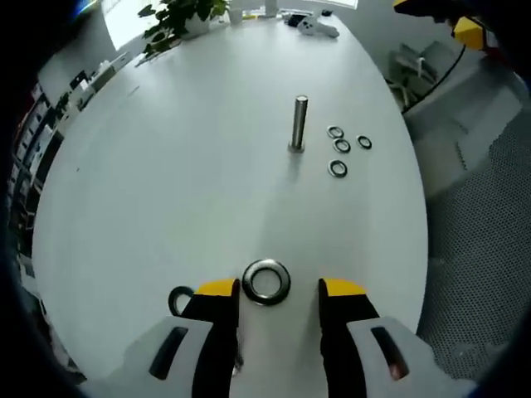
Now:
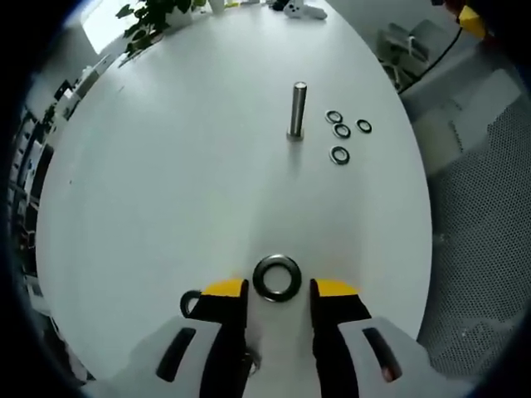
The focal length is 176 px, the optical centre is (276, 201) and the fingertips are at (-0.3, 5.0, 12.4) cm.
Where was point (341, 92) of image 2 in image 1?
[344, 109]
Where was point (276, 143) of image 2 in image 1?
[278, 153]
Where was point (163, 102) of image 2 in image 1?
[174, 106]
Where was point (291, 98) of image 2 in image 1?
[293, 110]
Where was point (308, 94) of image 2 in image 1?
[309, 108]
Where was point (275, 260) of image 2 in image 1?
[264, 265]
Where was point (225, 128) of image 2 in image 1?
[231, 135]
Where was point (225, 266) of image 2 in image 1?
[218, 267]
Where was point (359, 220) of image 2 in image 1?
[354, 233]
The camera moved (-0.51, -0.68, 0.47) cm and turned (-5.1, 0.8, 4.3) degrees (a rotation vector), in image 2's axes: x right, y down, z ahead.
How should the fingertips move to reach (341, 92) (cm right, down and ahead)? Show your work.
In image 1: (344, 109)
Lens distortion: too large to triangulate
Depth ≈ 18.4 cm
Right of the camera ≈ 8.3 cm
Down from the camera ≈ -14.1 cm
From the fingertips = (right, down, depth) − fingertips = (8.3, -14.1, 18.4) − (-0.3, 5.0, 12.4) = (8.6, -19.1, 6.0) cm
Would closing now pinch that exact spot? no
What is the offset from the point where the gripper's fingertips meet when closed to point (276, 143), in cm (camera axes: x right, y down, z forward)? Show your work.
In image 1: (278, 153)
Lens distortion: small
Without the rotation = (278, 153) rotated by (5.1, -0.8, -4.3) degrees = (271, 136)
Parallax in y = 136 − 143 = -7 px, too small to triangulate
Depth ≈ 16.1 cm
Right of the camera ≈ 0.0 cm
Down from the camera ≈ -5.6 cm
From the fingertips = (right, down, depth) − fingertips = (0.0, -5.6, 16.1) − (-0.3, 5.0, 12.4) = (0.3, -10.6, 3.7) cm
Would closing now pinch that exact spot? no
